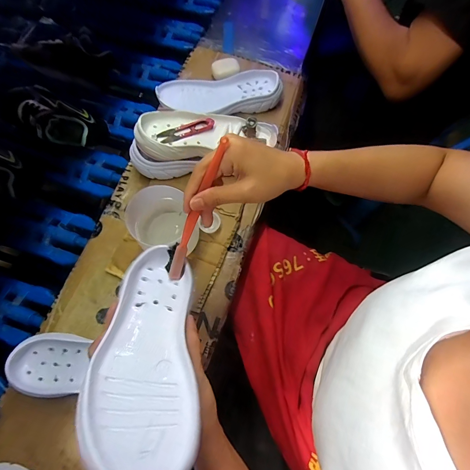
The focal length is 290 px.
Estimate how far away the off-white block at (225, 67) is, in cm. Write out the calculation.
Opposite edges: (211, 72), (239, 64)
True size ≈ 6.1 cm
Size in pixels = √((239 − 211)² + (72 − 64)²) = 29 px
Depth = focal length × true size ÷ size in pixels = 290 × 6.1 ÷ 29 = 61.0 cm
